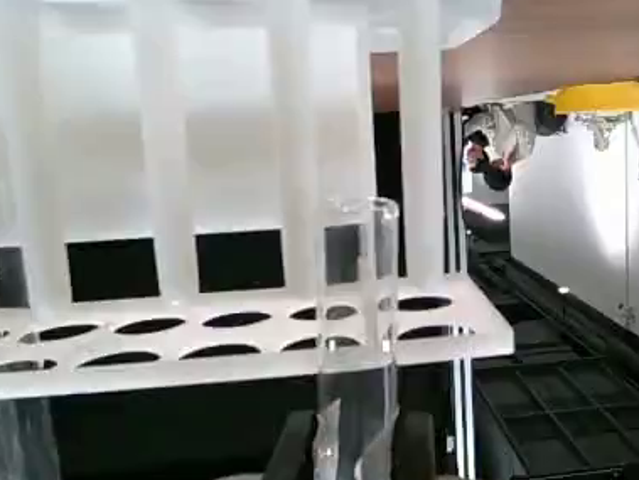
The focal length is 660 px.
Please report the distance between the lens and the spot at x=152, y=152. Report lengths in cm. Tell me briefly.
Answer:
The spot at x=152, y=152 appears at a camera distance of 14.7cm.
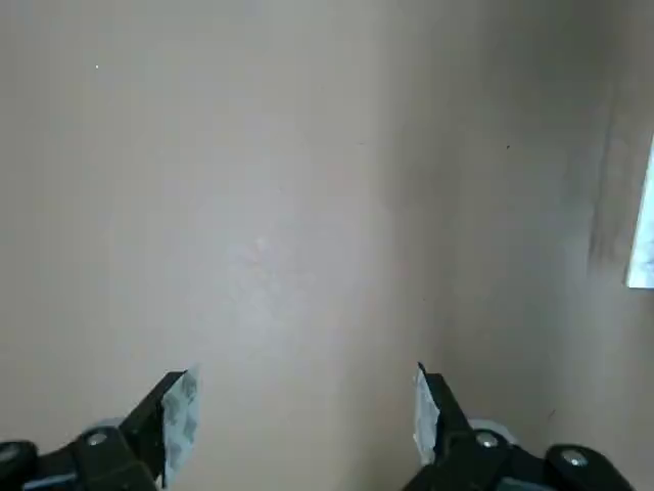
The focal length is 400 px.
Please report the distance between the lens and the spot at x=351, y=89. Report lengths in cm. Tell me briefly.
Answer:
The spot at x=351, y=89 appears at a camera distance of 50.2cm.
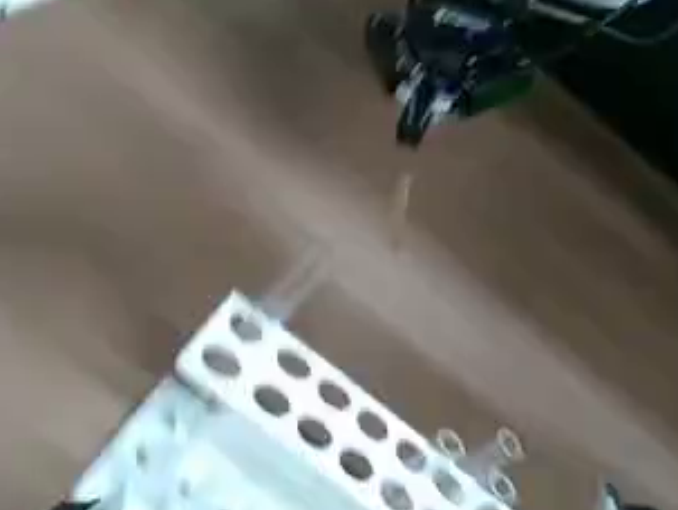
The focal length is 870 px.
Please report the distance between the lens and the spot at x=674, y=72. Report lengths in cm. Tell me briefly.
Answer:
The spot at x=674, y=72 appears at a camera distance of 147.8cm.
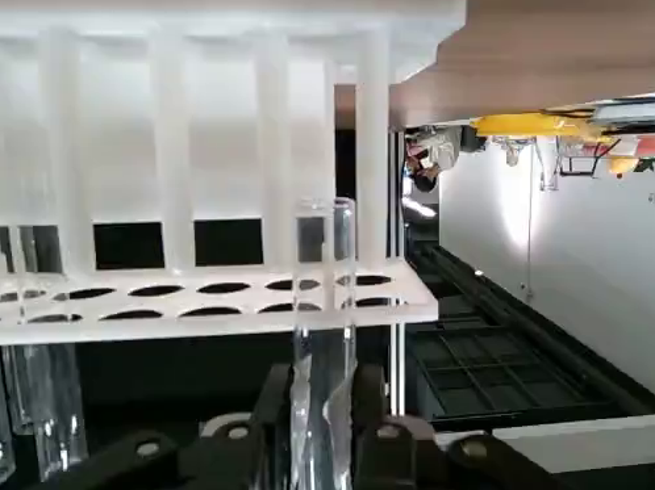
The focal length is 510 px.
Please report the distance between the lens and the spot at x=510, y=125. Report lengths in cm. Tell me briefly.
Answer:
The spot at x=510, y=125 appears at a camera distance of 75.5cm.
